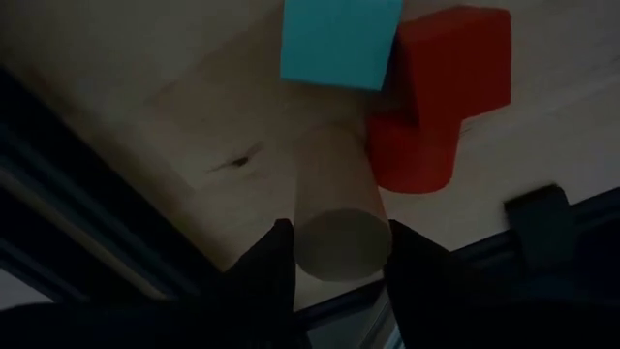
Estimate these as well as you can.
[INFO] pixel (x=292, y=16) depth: 94 millimeters
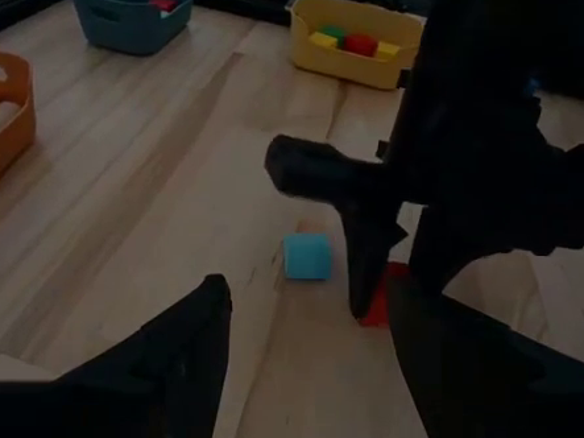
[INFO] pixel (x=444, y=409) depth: 80 millimeters
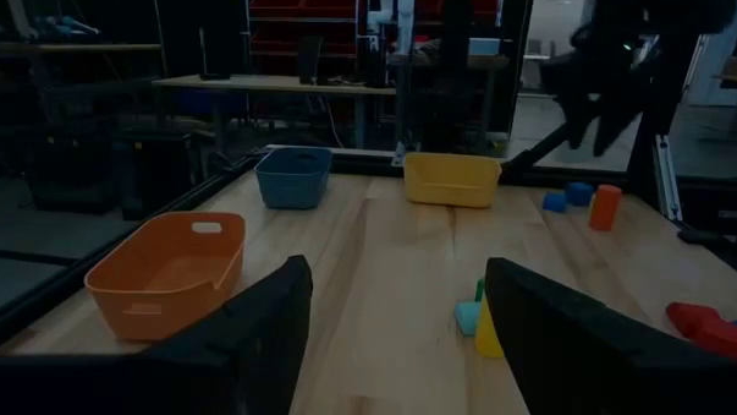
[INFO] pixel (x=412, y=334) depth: 351 millimeters
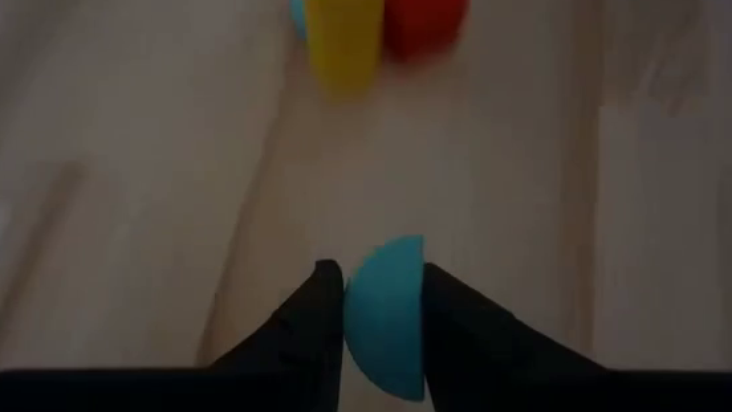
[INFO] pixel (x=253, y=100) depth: 184 millimeters
